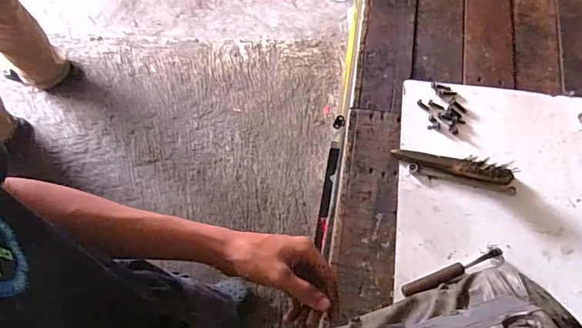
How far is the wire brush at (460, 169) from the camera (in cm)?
78.3
